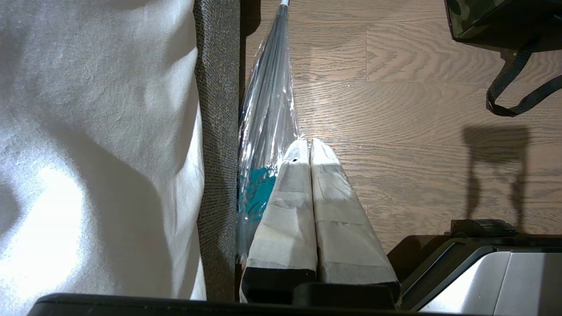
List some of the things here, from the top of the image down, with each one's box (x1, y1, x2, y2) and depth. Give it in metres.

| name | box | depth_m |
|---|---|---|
| camouflage bag | [445, 0, 562, 117] | 0.501 |
| white bed sheet | [0, 0, 205, 316] | 0.153 |

